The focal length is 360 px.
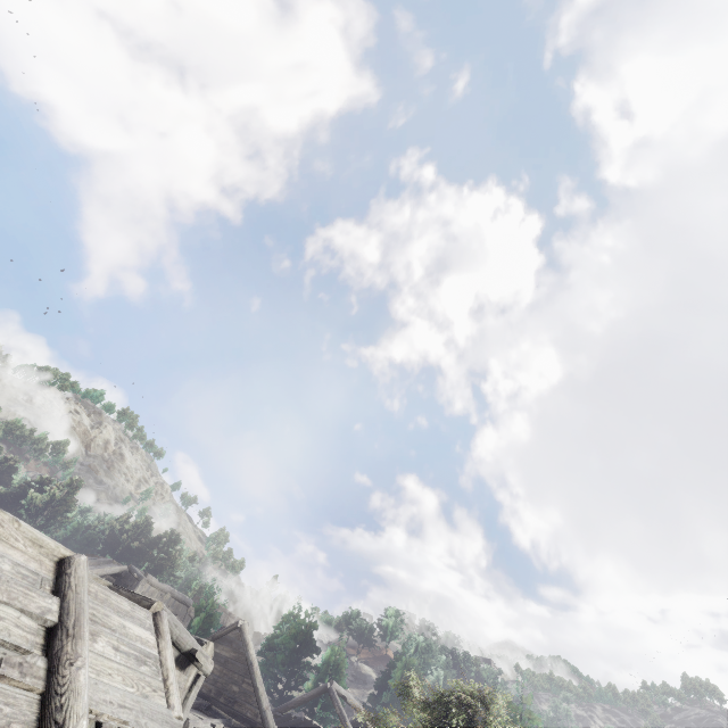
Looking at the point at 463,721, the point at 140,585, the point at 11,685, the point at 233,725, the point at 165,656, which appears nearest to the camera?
the point at 11,685

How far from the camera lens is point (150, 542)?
7112cm

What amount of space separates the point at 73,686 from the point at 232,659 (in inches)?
593

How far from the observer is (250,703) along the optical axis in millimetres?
15000

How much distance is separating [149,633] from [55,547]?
2.69 meters

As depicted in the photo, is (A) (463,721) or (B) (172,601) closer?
(A) (463,721)

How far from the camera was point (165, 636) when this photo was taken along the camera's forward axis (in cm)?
799

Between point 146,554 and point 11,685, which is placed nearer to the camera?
point 11,685

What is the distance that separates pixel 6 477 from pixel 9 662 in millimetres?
80767

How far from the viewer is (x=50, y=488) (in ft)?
177

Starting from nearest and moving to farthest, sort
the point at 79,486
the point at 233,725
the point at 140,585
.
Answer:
the point at 233,725, the point at 140,585, the point at 79,486

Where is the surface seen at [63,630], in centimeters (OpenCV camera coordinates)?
(-476, 422, 576)

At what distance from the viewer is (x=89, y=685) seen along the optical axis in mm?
5285

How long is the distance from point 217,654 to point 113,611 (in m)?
13.3

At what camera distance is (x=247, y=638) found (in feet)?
56.5

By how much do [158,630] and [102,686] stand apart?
2.39m

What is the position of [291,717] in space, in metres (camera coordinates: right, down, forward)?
(-4.41, 21.57, 22.23)

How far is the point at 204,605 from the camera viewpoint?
31.0m

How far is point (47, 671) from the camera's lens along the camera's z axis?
519cm

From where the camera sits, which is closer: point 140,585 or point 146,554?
point 140,585

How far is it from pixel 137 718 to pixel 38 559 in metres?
3.33

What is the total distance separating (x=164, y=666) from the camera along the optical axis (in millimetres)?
7355

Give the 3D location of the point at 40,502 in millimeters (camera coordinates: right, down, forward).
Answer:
(-47093, 20112, 52969)
